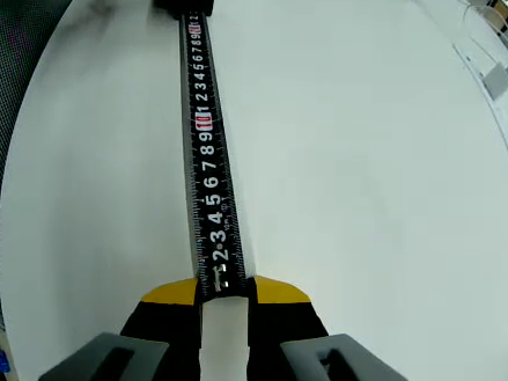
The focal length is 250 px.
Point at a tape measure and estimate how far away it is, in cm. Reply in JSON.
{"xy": [212, 205], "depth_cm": 12.1}
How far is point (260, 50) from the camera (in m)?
0.190
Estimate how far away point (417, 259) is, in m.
0.125
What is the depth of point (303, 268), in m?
0.128
